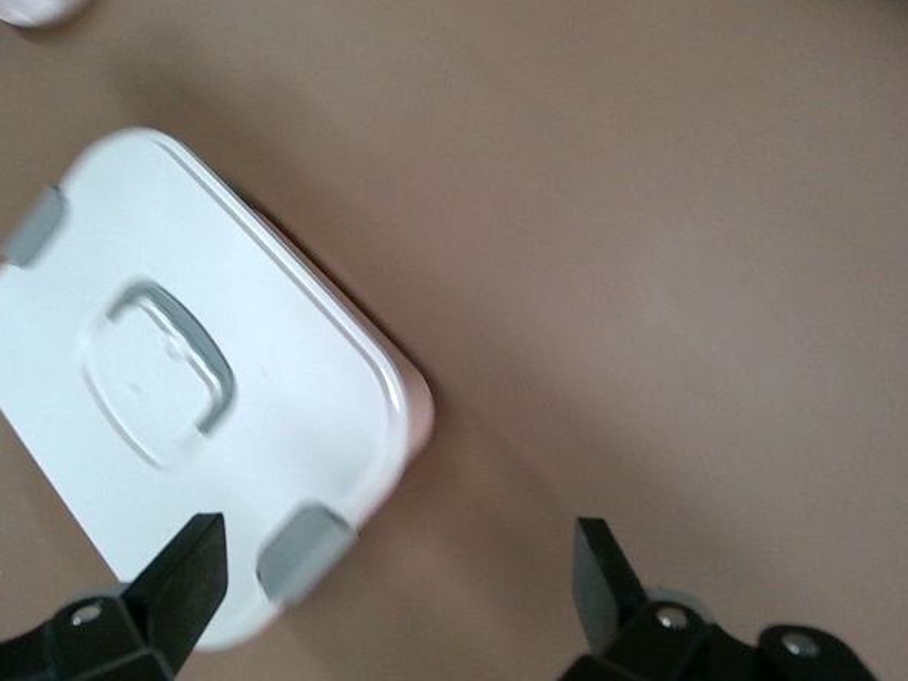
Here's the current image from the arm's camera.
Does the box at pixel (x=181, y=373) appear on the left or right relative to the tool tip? left
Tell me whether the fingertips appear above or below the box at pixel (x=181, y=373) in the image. below
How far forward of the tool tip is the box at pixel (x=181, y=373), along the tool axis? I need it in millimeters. 221 millimetres
